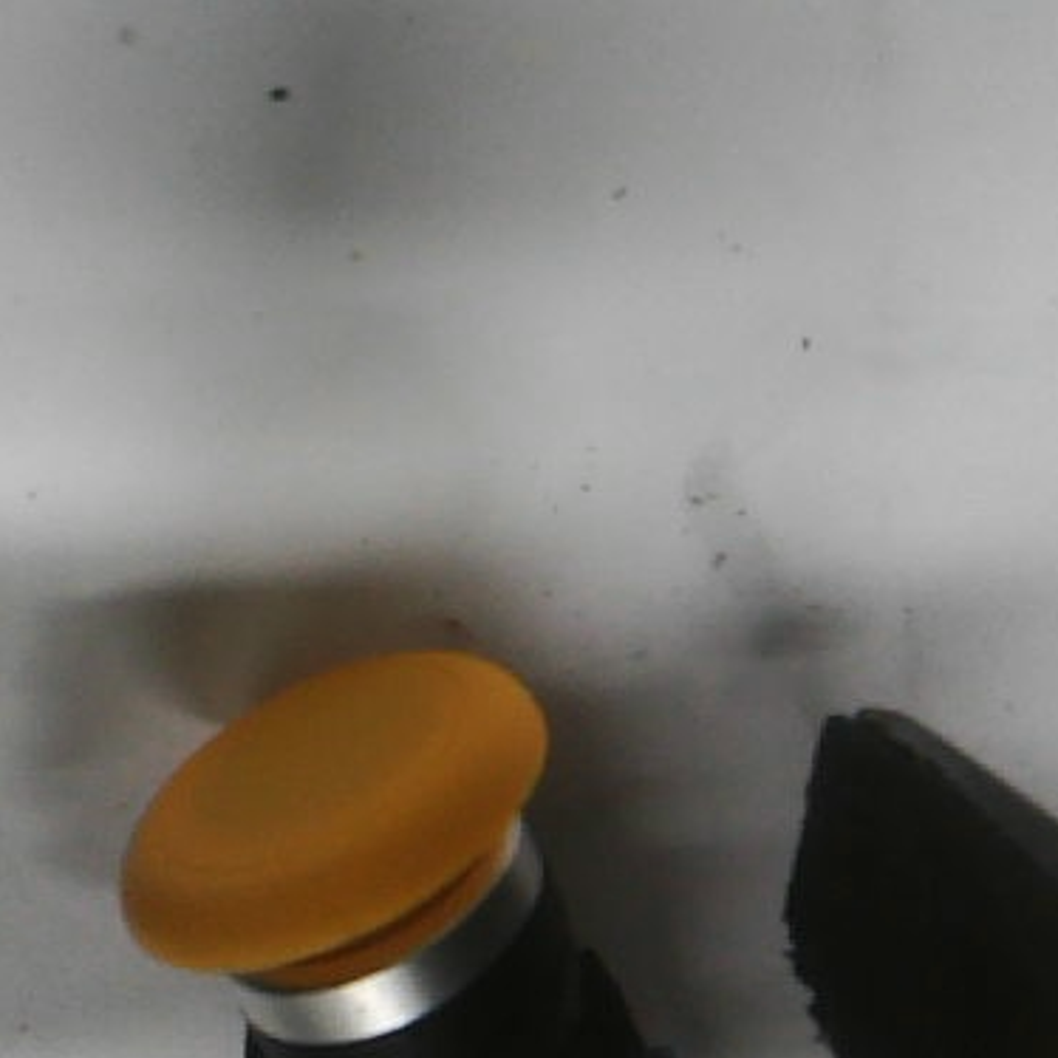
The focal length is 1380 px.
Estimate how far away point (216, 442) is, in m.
0.130
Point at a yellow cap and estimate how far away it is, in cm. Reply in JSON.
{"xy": [326, 835], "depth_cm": 10.8}
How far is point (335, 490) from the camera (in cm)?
13.2
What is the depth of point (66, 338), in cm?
12.7
